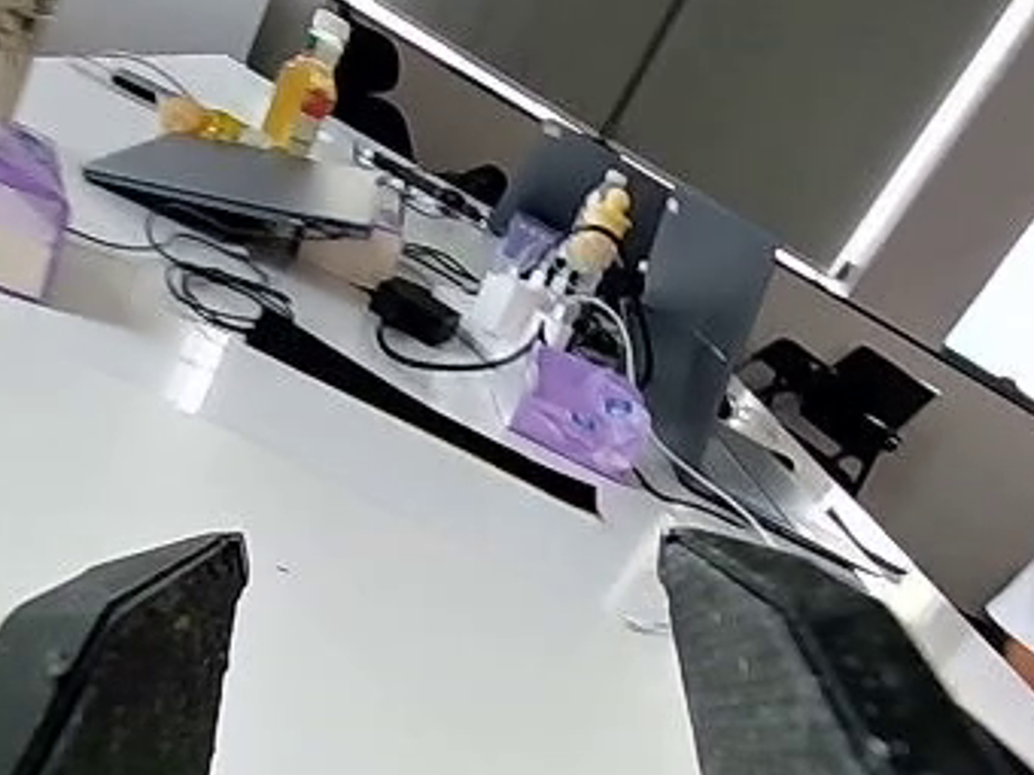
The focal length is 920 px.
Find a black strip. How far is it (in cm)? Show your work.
Position in the image: (281, 338)
Edges: (256, 325), (598, 511)
Apparent span = √((598 - 256)² + (511 - 325)²) = 389 px
True span ≈ 28.8 cm
Distance = focal length × true span / apparent span = 920 × 28.8 / 389 = 68.1 cm
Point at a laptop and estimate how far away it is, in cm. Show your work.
Position in the image: (132, 177)
Edges: (97, 160), (377, 203)
Apparent span = √((377 - 97)² + (203 - 160)²) = 283 px
True span ≈ 25.0 cm
Distance = focal length × true span / apparent span = 920 × 25.0 / 283 = 81.3 cm
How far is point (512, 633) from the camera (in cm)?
47.1
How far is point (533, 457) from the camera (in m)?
0.736
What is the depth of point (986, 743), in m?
0.060
